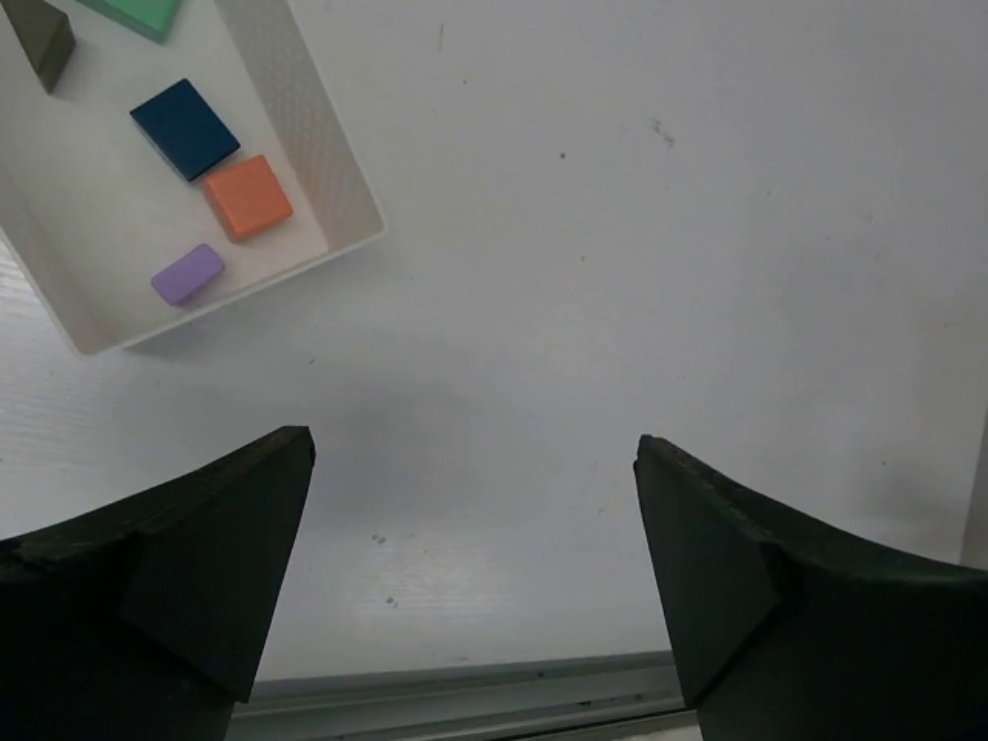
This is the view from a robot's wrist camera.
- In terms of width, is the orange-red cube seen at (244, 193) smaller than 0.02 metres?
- No
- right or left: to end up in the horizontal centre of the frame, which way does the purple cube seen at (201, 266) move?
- Right
